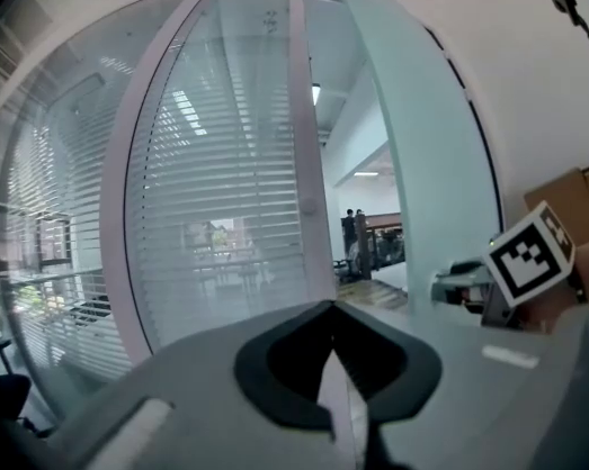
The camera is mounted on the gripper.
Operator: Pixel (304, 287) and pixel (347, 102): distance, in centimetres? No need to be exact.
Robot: 334 centimetres.
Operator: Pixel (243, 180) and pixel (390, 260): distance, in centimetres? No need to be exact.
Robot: 382 centimetres.
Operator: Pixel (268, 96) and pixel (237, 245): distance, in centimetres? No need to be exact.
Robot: 32 centimetres.
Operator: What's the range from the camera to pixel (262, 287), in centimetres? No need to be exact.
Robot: 32 centimetres.
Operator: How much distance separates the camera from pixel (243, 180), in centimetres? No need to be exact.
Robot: 31 centimetres.
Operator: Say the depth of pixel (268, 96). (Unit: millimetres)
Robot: 303 millimetres.
